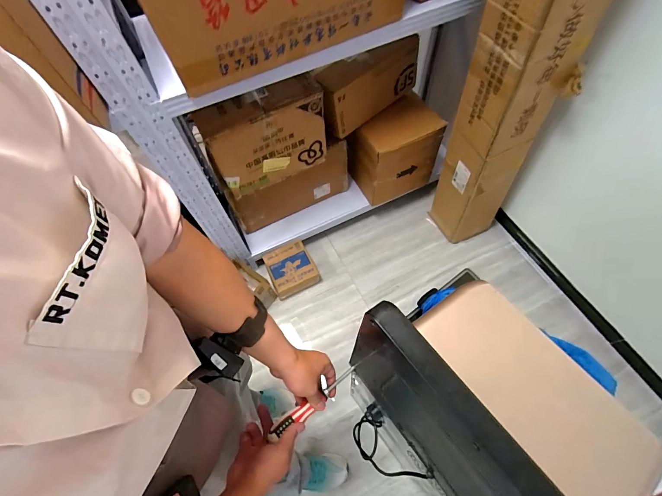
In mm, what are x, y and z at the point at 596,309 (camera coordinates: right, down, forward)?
(1140, 265, 1378)

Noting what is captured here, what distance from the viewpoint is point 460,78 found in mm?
1367

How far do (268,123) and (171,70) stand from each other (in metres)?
0.359

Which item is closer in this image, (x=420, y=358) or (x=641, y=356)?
(x=420, y=358)

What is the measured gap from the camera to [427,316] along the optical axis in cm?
37.8

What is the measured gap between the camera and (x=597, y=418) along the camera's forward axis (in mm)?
322

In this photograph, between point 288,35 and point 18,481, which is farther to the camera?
point 288,35

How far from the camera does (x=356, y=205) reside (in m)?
1.580

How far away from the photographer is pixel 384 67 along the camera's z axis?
114.9 cm

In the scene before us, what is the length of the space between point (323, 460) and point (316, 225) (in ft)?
3.121

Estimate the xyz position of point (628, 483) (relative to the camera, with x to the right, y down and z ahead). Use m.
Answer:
(0.272, 0.216, 0.293)

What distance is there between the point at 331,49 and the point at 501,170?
30.43 inches

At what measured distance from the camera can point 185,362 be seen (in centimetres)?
29.9

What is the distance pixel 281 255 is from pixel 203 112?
68.3cm

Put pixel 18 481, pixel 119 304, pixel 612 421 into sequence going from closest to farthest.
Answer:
pixel 18 481, pixel 119 304, pixel 612 421

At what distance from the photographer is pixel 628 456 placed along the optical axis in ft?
0.986

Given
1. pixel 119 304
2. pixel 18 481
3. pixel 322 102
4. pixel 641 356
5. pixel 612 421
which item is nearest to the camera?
pixel 18 481

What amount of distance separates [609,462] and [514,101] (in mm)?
900

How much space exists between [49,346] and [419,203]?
67.08 inches

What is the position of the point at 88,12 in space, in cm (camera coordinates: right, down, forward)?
(-43.4, -42.1, 57.6)

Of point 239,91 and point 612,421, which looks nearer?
point 612,421

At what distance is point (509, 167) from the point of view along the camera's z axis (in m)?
1.191

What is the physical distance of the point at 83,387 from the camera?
200 millimetres
